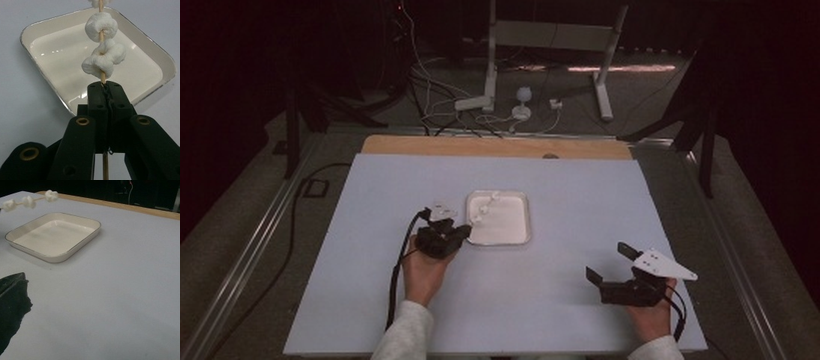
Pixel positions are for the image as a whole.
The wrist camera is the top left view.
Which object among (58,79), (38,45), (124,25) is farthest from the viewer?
(124,25)

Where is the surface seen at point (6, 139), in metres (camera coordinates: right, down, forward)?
(-0.073, 0.044, 0.141)

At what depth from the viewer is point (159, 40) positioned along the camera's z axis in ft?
0.83

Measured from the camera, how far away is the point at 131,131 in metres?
0.07

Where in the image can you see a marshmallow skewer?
(101, 48)

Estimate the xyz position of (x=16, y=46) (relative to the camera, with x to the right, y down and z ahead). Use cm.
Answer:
(-9.1, -5.3, 20.0)

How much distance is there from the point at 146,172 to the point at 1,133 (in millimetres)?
130

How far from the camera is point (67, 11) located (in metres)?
0.26

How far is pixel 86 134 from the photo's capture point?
0.06m

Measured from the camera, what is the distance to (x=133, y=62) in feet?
0.71

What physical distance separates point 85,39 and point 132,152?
18.4cm

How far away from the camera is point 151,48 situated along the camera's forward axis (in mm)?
219

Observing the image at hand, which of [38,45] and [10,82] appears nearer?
[10,82]

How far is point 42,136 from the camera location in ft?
0.48

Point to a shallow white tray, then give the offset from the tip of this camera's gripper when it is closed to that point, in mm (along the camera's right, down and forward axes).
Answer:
[41, 34], offset (-70, -80, 95)

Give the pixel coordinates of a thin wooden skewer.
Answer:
(102,78)

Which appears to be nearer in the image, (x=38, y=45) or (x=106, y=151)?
(x=106, y=151)

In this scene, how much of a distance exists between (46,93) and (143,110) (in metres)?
0.11

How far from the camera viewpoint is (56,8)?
10.04 inches

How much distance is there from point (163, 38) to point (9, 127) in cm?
25.0
